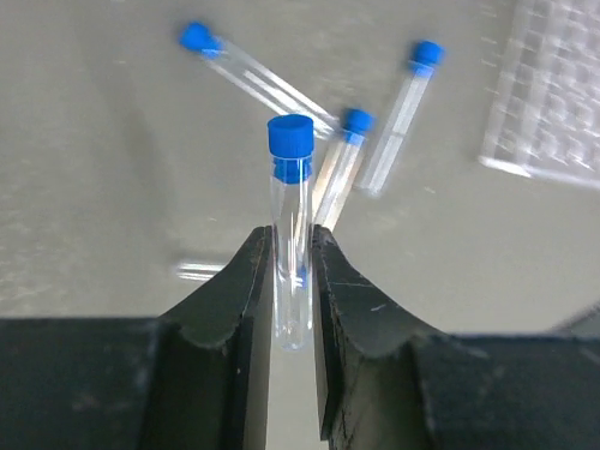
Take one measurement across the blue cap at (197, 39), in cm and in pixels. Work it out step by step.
True size ≈ 1.9 cm
Edge pixels: (186, 27), (215, 57)
Size in pixels = √((215 - 186)² + (57 - 27)²) = 42 px
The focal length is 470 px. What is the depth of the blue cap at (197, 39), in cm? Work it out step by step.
Distance from the camera = focal length · true size / size in pixels = 470 · 1.9 / 42 = 21.3 cm
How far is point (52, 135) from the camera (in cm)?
21.5
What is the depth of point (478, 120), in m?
0.27
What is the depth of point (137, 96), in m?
0.22
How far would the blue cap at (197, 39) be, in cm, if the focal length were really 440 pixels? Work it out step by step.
Distance from the camera = focal length · true size / size in pixels = 440 · 1.9 / 42 = 19.9 cm
